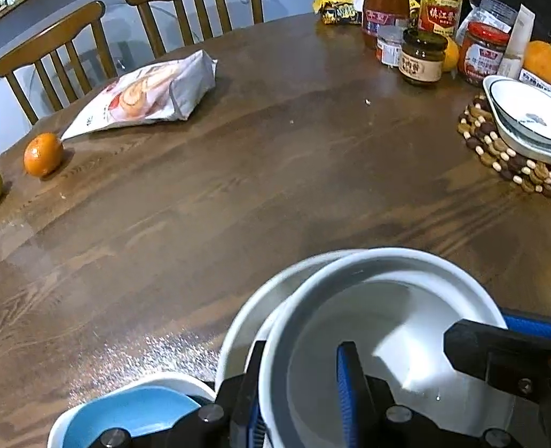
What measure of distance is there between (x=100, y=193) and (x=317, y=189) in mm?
233

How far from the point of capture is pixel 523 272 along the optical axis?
0.209m

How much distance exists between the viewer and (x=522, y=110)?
28.3 centimetres

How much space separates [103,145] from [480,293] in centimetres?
43.7

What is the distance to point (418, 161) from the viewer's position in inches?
11.55

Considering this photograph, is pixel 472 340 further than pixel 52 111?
No

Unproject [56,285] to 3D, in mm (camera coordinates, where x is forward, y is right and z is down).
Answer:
(260, -212, 50)

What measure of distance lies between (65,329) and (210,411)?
0.231 m

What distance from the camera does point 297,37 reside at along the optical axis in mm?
517

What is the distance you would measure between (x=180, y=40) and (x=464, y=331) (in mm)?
1486

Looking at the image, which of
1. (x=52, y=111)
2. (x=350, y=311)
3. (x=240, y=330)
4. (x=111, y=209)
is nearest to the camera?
(x=350, y=311)

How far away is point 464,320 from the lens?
0.091 m

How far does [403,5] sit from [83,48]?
120.9 cm

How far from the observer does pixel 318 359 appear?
0.348ft

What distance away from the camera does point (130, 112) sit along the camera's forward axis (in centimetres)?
35.8

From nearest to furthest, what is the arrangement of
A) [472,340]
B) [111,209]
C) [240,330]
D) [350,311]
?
[472,340]
[350,311]
[240,330]
[111,209]

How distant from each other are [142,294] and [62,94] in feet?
3.822

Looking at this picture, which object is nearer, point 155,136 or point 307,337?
point 307,337

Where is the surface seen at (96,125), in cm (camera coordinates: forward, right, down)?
(38.4, -24.3, -13.9)

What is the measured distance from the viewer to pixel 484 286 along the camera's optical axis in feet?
0.682

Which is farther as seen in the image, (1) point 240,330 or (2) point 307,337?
(1) point 240,330

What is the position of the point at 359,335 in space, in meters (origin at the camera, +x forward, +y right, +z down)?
(0.117, 0.032, 0.042)

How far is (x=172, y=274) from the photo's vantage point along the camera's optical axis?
0.249m
